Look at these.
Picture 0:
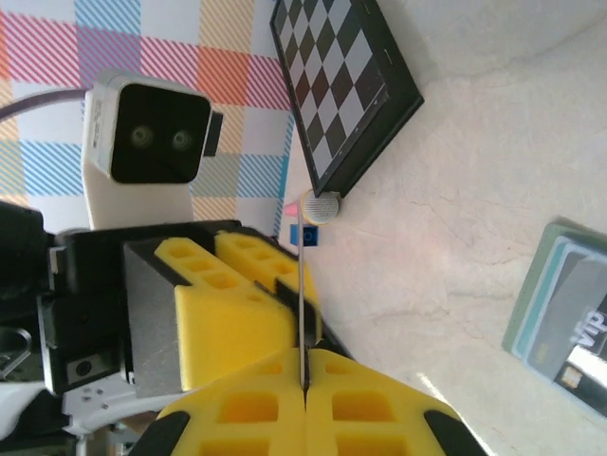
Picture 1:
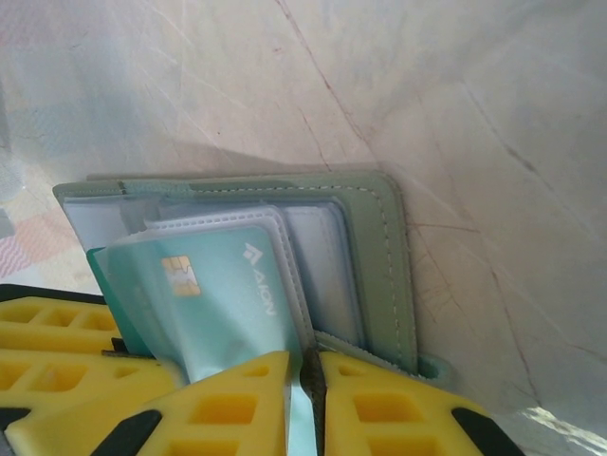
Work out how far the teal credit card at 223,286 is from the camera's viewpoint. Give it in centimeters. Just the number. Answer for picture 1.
9.0
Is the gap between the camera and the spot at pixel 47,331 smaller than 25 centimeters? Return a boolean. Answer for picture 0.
true
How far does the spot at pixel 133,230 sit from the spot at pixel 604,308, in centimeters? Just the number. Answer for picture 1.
12.6
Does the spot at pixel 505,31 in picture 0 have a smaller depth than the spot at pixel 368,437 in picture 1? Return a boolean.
false
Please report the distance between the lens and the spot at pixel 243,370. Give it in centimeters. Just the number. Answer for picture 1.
7.8
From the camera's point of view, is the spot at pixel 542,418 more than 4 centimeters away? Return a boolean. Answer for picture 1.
true
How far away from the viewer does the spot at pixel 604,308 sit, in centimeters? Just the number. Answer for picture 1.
5.5
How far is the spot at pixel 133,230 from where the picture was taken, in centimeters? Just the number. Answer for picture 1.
12.7
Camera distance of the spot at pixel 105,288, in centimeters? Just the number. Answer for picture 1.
10.4
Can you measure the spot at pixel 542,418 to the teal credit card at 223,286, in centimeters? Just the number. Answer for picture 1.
7.1
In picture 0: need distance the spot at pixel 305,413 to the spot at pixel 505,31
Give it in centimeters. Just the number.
32.4
